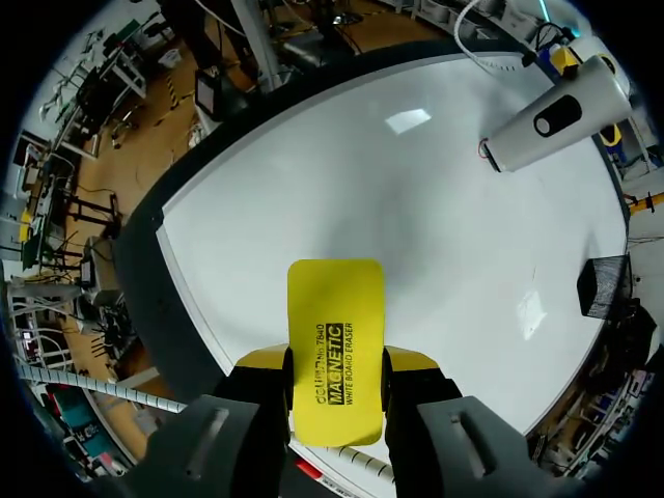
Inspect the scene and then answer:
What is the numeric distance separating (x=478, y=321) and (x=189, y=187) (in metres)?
0.348

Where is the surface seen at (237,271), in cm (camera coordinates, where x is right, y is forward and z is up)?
(-9.6, 19.4, -1.7)

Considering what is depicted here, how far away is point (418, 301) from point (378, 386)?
11.4 centimetres

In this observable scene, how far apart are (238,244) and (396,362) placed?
6.88 inches

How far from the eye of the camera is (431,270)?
7.32 inches

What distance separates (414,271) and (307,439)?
0.513ft

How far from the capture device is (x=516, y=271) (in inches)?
7.11

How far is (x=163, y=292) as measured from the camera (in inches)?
7.90

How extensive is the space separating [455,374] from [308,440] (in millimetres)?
169

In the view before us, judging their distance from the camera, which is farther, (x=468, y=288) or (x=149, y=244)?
(x=149, y=244)

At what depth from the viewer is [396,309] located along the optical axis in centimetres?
18.5

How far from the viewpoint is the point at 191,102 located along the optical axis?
3.608 ft

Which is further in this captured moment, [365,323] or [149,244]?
[149,244]

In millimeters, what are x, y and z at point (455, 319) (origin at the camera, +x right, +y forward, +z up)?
(113, 181, -62)

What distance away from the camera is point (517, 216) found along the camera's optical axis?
0.185 meters

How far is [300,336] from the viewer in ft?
0.306

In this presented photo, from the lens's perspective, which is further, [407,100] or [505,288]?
[407,100]

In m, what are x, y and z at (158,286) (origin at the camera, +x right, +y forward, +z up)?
(-0.222, 0.202, -0.041)

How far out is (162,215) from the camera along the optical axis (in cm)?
20.6

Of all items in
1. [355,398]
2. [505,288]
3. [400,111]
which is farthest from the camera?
[400,111]

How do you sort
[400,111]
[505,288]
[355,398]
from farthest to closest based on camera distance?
[400,111], [505,288], [355,398]

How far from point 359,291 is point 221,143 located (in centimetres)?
23.6

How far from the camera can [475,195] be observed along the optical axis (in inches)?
7.45
